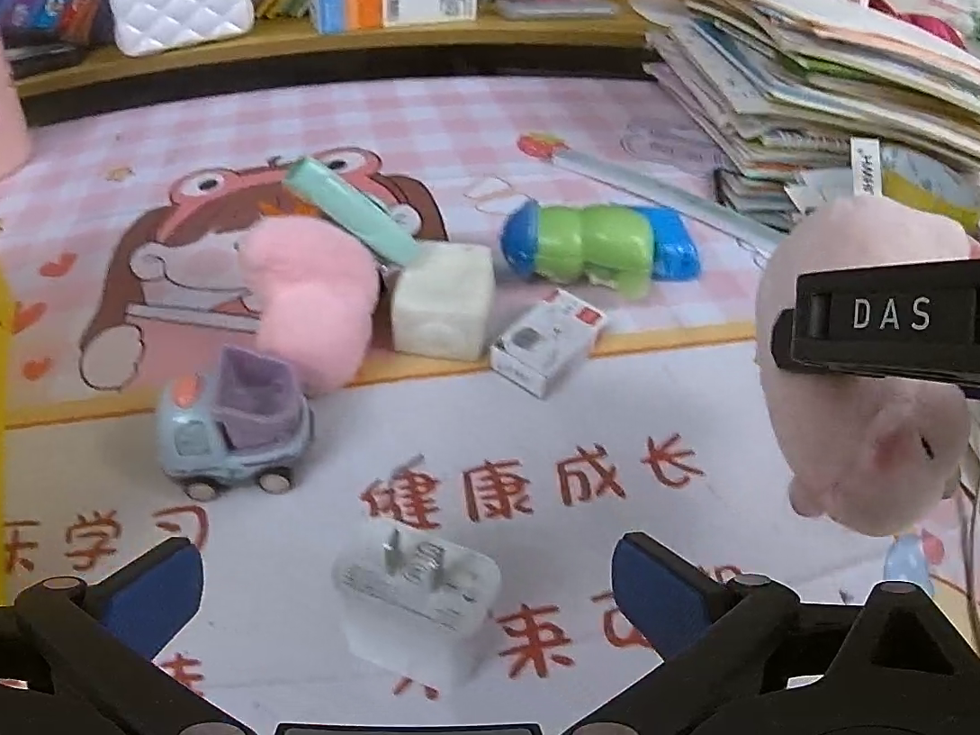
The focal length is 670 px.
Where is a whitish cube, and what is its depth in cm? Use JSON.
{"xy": [443, 297], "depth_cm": 30.1}
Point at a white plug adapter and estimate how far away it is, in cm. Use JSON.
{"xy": [418, 608], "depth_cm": 17.6}
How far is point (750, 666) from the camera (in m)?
0.072
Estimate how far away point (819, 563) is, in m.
0.232
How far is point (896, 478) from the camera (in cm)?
15.8
